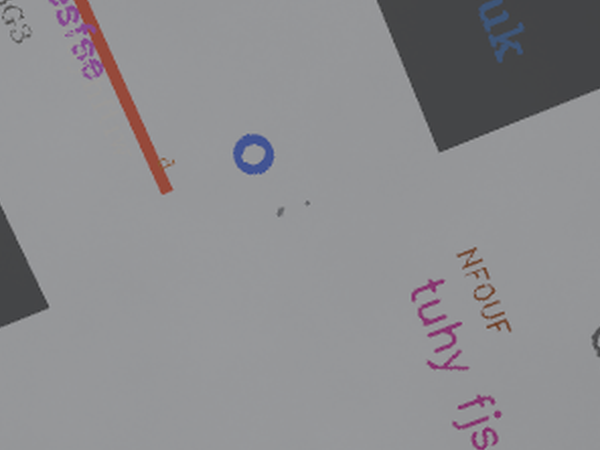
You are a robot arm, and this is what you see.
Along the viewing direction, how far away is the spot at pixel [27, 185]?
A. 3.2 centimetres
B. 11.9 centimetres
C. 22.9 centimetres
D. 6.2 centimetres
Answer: C.
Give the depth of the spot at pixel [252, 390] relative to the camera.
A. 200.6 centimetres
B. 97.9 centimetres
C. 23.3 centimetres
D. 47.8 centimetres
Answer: C.
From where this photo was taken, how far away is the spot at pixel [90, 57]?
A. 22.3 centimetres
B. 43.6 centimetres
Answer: A.
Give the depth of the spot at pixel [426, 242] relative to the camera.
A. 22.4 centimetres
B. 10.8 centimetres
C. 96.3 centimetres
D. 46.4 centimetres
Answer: A.
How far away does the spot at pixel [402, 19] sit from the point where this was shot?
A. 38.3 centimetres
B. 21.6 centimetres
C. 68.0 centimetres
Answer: B.
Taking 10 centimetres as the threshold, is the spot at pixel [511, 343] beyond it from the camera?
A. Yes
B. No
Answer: A.
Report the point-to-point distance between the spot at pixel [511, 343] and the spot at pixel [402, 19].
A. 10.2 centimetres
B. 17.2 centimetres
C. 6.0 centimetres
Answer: C.
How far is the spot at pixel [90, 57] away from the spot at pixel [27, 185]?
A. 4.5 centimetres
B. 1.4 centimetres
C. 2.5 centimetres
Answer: C.
